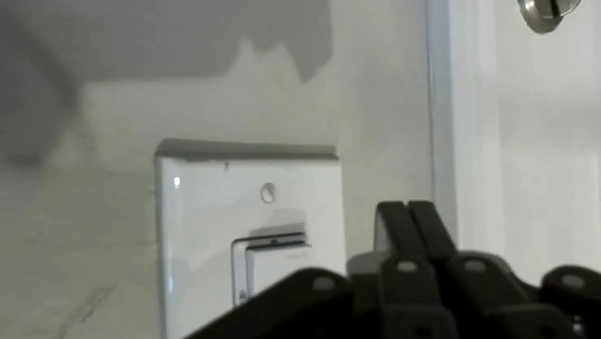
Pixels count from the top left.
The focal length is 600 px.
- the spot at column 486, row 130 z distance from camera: 30.8 centimeters
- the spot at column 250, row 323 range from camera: 10.6 centimeters
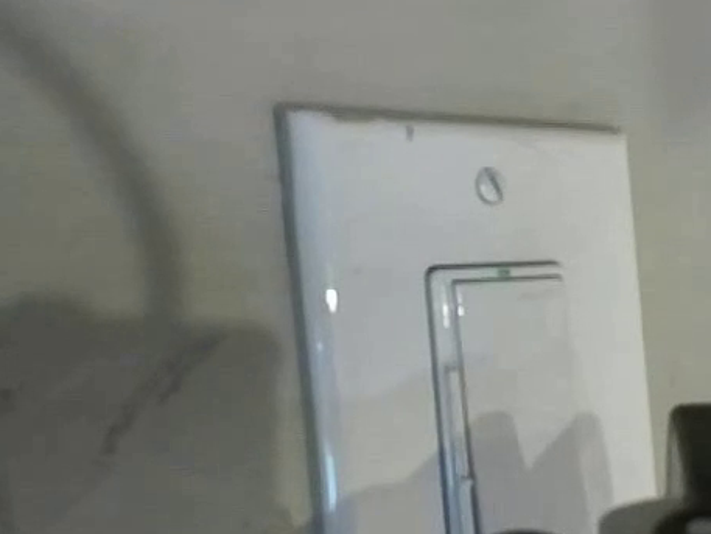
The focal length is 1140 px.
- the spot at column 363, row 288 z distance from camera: 20.8 centimeters
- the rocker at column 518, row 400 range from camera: 22.1 centimeters
